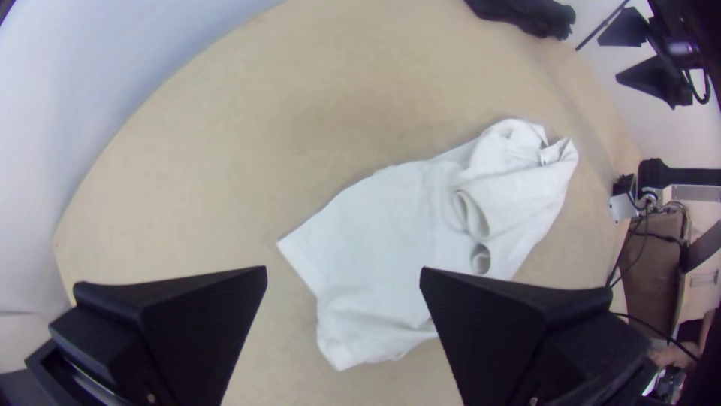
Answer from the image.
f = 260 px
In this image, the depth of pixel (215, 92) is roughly 12.0 inches.
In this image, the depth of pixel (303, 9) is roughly 13.0 inches.
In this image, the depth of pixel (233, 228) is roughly 11.0 inches.
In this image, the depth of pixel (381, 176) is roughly 10.3 inches.
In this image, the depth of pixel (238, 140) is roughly 11.6 inches.
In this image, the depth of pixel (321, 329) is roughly 8.8 inches.
